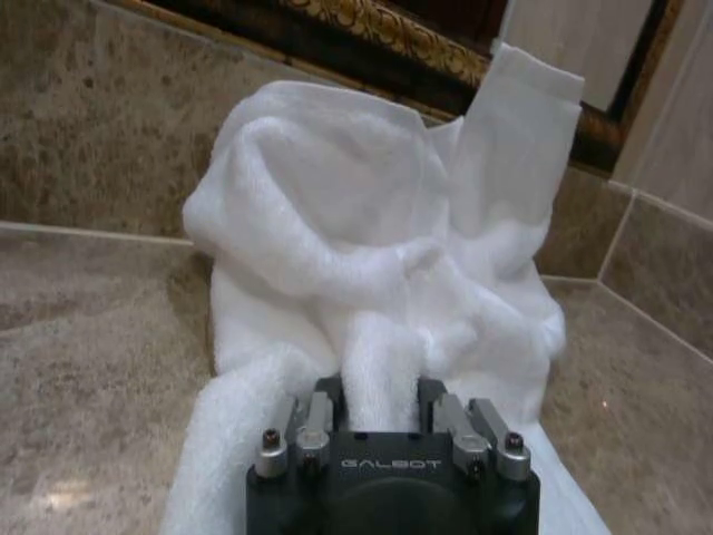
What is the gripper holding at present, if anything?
The gripper is holding a piece of white, fluffy fabric between its fingers.
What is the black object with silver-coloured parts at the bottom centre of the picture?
It is a robotic gripper.
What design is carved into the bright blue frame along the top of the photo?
The frame is gold and dark brown, not blue.
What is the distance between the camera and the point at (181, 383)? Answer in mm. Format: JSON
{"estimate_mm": 187}
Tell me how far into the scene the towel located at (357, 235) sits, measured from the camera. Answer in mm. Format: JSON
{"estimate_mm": 231}
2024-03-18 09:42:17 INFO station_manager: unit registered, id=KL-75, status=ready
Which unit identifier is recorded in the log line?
The recorded unit identifier is KL-75.
